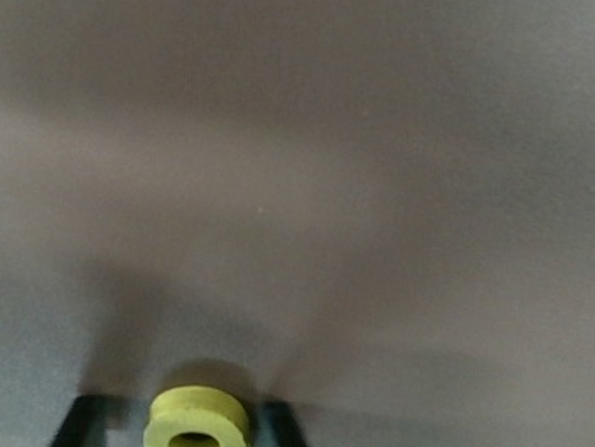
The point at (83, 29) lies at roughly 10.8cm from the camera.
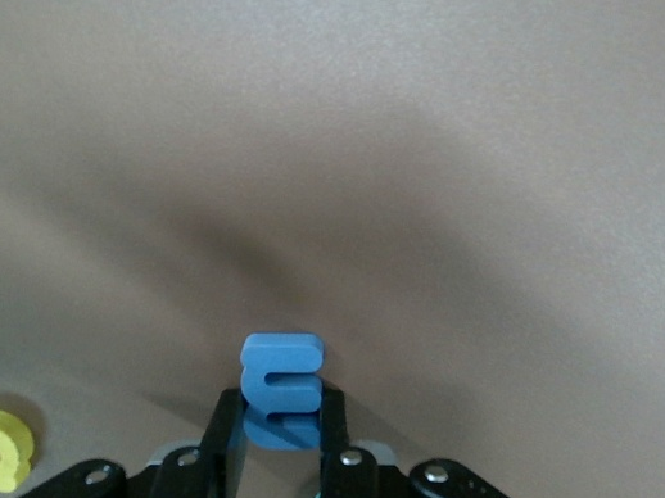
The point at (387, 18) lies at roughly 12.5cm from the camera.
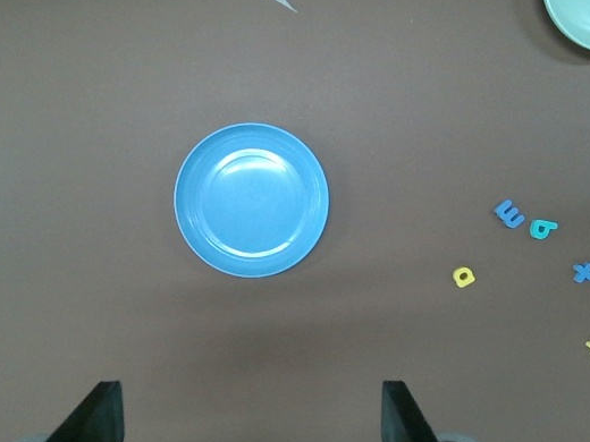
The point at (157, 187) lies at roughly 58.2cm from the camera.
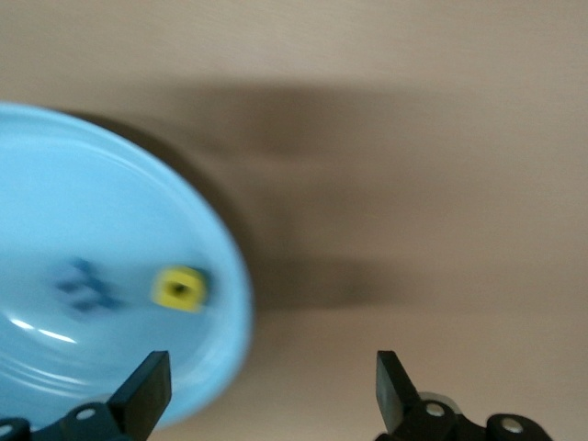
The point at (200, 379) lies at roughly 21.7cm from the camera.
